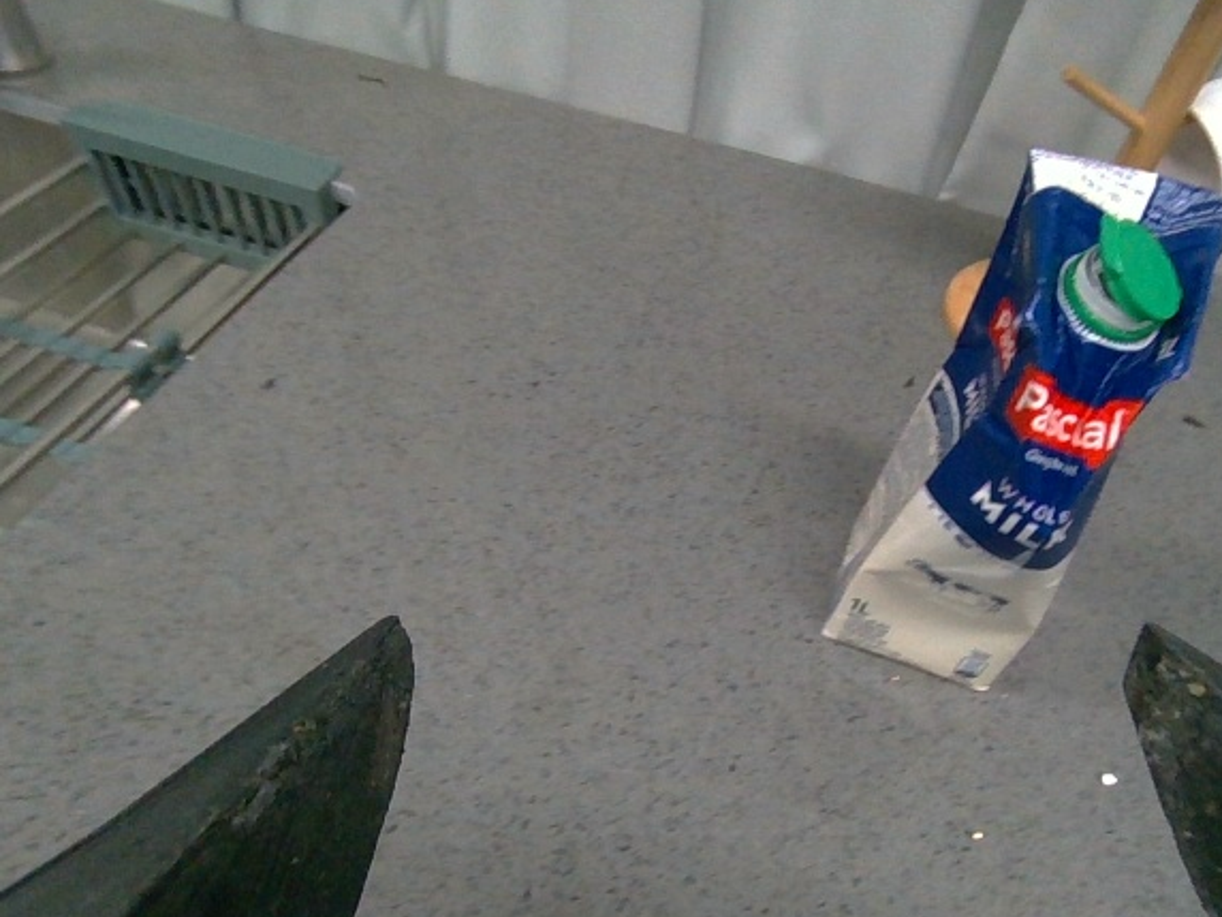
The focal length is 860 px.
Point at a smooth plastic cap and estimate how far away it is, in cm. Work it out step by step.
Location: (1141, 285)
Endpoints: (1107, 213), (1161, 322)
Size in the image = √((1161 − 1107)² + (322 − 213)²) = 122 px
Actual size ≈ 3.3 cm
Depth = focal length × actual size / size in the image = 860 × 3.3 / 122 = 23.3 cm
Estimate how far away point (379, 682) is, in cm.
9.0
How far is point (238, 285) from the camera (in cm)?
58.0
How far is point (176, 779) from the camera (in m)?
0.072
